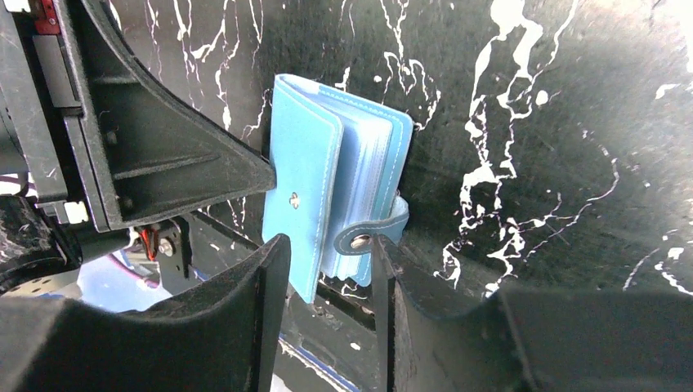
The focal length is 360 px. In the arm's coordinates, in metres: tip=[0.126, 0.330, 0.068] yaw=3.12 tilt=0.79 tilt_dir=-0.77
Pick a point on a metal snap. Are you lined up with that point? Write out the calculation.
Metal snap: pixel (362, 240)
Spot straight below the gripper: (364, 219)
Error right in the picture ~ 0.001 m
Error up in the picture ~ -0.009 m
Picture right, in the arm's axes = (cos(yaw), sin(yaw)) = (cos(3.12), sin(3.12)) = (-1.000, 0.022)
Picture up, in the arm's axes = (-sin(yaw), cos(yaw)) = (-0.022, -1.000)
Move = error right * picture right + error up * picture up = 0.001 * (-1.000, 0.022) + (-0.009) * (-0.022, -1.000) = (-0.001, 0.009) m
Goal = tip + move = (0.126, 0.330) + (-0.001, 0.009) = (0.125, 0.339) m
Distance to move = sqrt((-0.001)**2 + 0.009**2) = 0.009 m
Lined up (within 0.02 m)? 0.009 < 0.02, so yes
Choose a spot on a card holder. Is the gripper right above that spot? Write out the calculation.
Card holder: pixel (340, 136)
Spot straight below the gripper: (364, 219)
Error right in the picture ~ -0.004 m
Error up in the picture ~ 0.042 m
Picture right, in the arm's axes = (cos(yaw), sin(yaw)) = (cos(3.12), sin(3.12)) = (-1.000, 0.022)
Picture up, in the arm's axes = (-sin(yaw), cos(yaw)) = (-0.022, -1.000)
Move = error right * picture right + error up * picture up = -0.004 * (-1.000, 0.022) + 0.042 * (-0.022, -1.000) = (0.003, -0.042) m
Goal = tip + move = (0.126, 0.330) + (0.003, -0.042) = (0.129, 0.288) m
Distance to move = sqrt(0.003**2 + (-0.042)**2) = 0.042 m
Lined up (within 0.02 m)? 0.042 >= 0.02, so no
